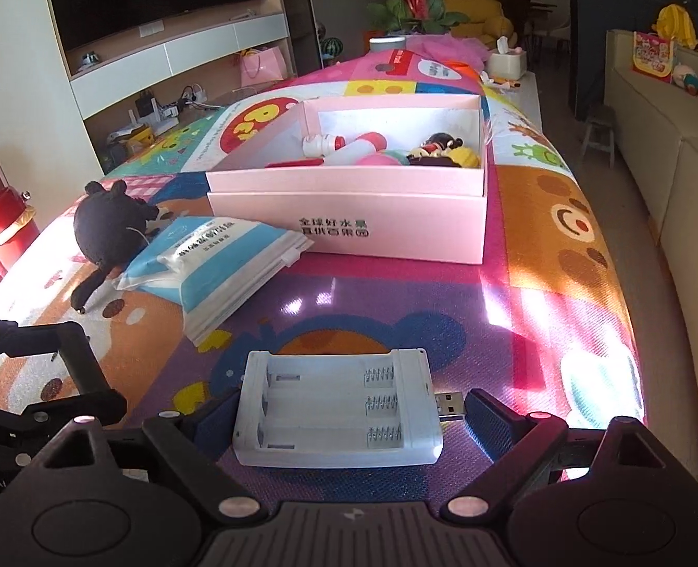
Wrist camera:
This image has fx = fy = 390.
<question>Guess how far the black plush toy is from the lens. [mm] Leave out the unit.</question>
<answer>290</answer>
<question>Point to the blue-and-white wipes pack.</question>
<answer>217,262</answer>
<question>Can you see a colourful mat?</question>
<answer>yes</answer>
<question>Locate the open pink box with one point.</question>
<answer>348,211</answer>
